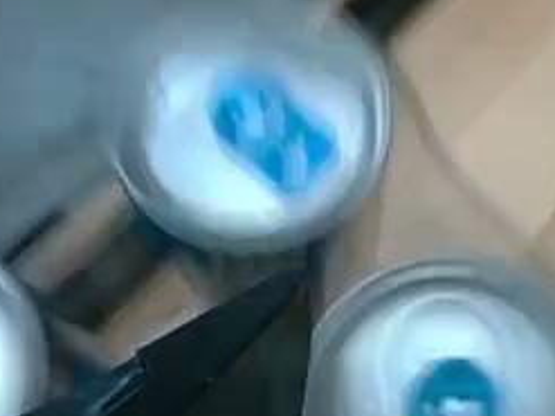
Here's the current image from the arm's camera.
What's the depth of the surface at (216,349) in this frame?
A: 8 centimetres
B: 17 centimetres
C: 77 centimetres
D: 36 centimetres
A
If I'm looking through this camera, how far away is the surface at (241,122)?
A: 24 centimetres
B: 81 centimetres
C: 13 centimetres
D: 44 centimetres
C
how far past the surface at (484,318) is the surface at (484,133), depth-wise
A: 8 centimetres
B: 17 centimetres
B
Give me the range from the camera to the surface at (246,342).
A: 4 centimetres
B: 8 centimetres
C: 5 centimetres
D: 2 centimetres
B
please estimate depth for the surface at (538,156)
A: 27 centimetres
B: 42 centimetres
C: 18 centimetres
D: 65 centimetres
A
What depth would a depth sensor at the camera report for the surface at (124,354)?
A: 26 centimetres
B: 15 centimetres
A
